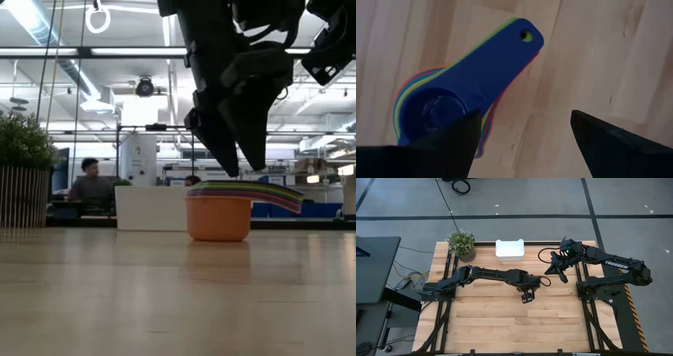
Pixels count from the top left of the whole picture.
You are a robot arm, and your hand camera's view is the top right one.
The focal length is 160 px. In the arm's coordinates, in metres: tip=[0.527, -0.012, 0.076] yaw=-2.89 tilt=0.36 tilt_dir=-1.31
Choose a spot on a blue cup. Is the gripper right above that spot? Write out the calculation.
Blue cup: pixel (450, 99)
Where the gripper would land: (525, 107)
Offset right in the image: about -0.061 m
Offset up in the image: about 0.013 m
Image right, in the arm's axes = (cos(yaw), sin(yaw)) = (cos(-2.89), sin(-2.89)) = (-0.969, -0.249)
Image up, in the arm's axes = (-sin(yaw), cos(yaw)) = (0.249, -0.969)
Move = offset right * image right + offset up * image up = -0.061 * (-0.969, -0.249) + 0.013 * (0.249, -0.969) = (0.062, 0.003) m
New position = tip + move = (0.527, -0.012) + (0.062, 0.003) = (0.589, -0.009) m
Length of the move = sqrt(0.062^2 + 0.003^2) = 0.062 m
Lined up (within 0.02 m)? 0.062 >= 0.02, so no
